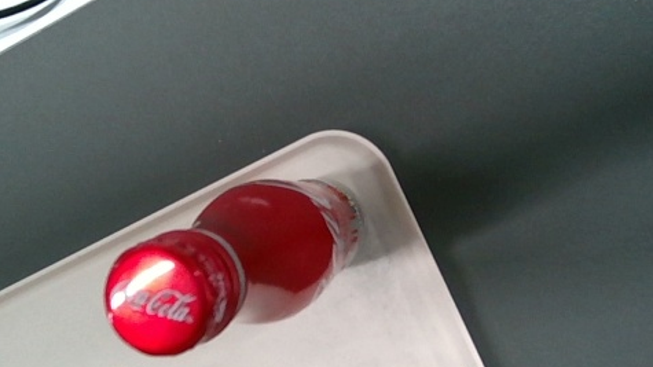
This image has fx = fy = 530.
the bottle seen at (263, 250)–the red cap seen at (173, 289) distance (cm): 4.4
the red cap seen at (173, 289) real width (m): 0.033
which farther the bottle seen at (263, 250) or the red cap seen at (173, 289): bottle
